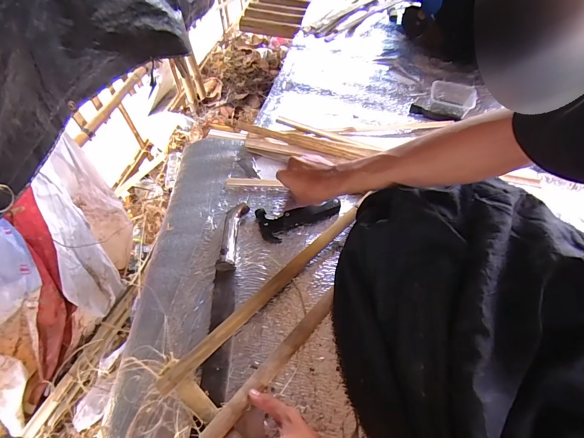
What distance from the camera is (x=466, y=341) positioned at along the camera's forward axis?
0.364 metres

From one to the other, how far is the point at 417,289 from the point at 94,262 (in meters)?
0.904

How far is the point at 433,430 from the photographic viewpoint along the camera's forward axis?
1.159 feet

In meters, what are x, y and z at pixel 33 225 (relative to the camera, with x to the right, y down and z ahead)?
(-0.600, 0.015, 0.735)

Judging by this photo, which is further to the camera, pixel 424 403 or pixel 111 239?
pixel 111 239

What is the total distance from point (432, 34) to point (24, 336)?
1.598 meters

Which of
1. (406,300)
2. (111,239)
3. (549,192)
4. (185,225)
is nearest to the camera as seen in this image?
(406,300)

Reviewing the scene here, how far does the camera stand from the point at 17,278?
0.753 meters

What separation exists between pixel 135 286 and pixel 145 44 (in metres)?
0.767

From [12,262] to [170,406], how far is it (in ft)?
1.939

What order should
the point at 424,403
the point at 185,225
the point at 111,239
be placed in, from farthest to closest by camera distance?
the point at 111,239
the point at 185,225
the point at 424,403

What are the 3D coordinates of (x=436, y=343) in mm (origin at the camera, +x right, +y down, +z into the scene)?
(174, 150, 381)

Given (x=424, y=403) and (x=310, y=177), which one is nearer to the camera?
(x=424, y=403)

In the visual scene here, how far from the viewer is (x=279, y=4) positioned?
3.965 ft

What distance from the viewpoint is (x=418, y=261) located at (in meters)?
0.423

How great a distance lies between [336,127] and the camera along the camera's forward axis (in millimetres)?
772

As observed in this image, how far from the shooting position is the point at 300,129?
0.726 m

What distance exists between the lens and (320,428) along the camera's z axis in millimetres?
406

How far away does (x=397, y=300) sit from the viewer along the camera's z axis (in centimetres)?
42.1

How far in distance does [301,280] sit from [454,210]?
0.253 m

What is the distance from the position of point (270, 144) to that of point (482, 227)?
1.449 ft

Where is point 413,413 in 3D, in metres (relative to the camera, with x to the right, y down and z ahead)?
(0.142, 0.228, 0.370)

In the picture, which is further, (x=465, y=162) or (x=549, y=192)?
(x=549, y=192)
